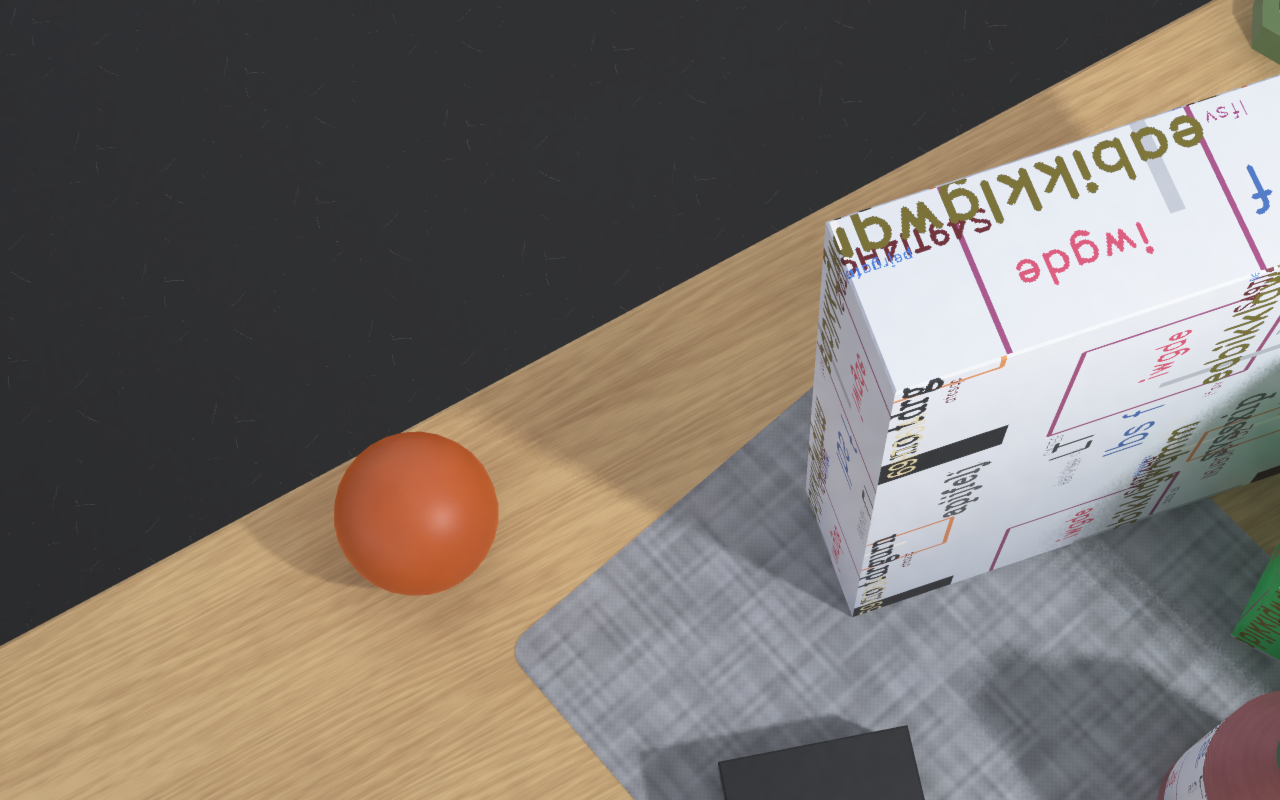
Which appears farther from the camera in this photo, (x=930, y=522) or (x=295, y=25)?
(x=295, y=25)

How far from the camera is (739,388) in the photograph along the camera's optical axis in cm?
85.9

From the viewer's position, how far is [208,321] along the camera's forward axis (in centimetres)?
174.7

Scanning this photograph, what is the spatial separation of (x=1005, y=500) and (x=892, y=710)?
12.8cm

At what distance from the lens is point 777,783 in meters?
0.761

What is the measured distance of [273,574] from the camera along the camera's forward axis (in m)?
0.843

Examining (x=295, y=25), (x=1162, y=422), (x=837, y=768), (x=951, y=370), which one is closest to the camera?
(x=951, y=370)

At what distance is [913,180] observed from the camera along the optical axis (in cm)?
88.7

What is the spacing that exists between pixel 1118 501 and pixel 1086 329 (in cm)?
23.0

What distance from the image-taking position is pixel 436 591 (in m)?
0.805

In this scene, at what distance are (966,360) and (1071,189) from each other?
0.062 metres

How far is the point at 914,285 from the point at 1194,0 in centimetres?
133.3

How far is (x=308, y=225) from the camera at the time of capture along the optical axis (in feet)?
5.817

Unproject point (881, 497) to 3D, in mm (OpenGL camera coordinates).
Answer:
(80, -32, -663)

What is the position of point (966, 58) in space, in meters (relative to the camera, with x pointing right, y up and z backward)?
(0.293, 0.306, -1.792)

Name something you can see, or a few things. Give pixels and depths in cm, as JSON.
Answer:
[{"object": "ball", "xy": [416, 513], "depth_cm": 78.0}]

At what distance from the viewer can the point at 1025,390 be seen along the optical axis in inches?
23.72

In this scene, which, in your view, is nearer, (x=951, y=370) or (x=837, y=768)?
(x=951, y=370)
